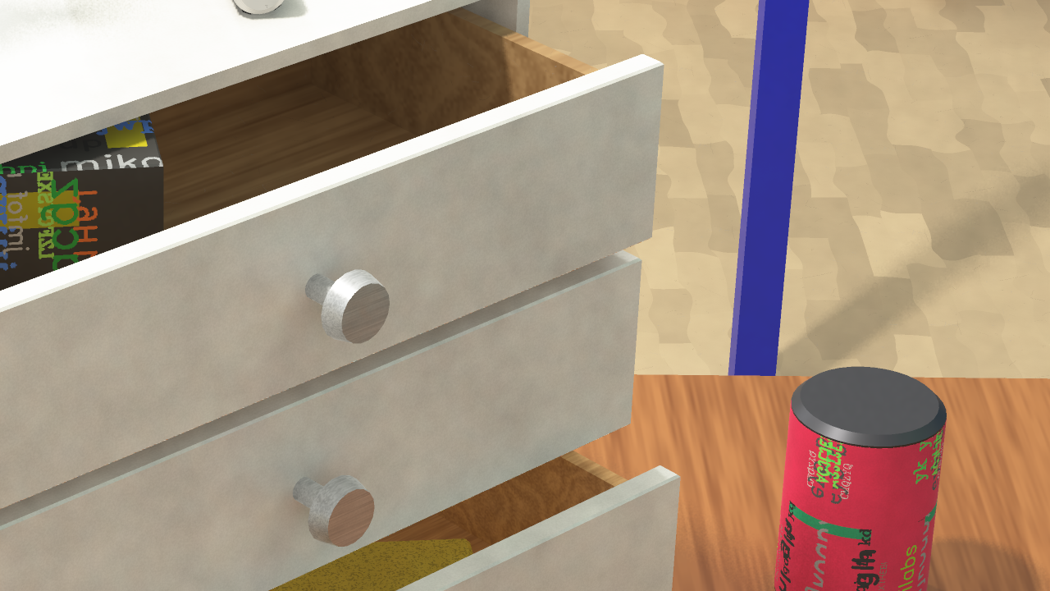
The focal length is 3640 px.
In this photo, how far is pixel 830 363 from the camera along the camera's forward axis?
132.50 inches

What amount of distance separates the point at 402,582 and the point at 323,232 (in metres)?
0.230

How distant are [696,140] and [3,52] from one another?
2.400m

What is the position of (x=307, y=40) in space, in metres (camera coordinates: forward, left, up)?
(1.435, 0.086, 0.100)

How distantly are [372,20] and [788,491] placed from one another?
0.396 m

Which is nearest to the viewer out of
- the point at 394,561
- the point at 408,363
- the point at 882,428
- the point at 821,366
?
the point at 408,363

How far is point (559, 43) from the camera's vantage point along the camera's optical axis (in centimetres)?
398.6

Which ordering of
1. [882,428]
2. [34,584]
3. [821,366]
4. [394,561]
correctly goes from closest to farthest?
[34,584] → [394,561] → [882,428] → [821,366]

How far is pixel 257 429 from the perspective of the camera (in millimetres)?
1369

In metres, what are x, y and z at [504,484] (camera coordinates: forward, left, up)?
(1.594, 0.009, -0.083)

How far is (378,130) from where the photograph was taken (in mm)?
1569

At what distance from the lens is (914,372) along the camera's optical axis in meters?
3.357

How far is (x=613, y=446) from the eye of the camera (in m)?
1.897

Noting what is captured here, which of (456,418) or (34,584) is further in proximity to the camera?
(456,418)

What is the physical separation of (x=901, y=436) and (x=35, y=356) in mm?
558

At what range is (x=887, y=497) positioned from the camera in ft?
5.612

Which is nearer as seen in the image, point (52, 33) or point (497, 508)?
point (52, 33)

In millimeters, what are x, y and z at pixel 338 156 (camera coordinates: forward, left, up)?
(1544, 79, 59)

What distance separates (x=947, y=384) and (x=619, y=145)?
0.564 meters

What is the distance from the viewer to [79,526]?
4.329 feet

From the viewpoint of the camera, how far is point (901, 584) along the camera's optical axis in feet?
5.707

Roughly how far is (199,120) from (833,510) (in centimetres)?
36.8
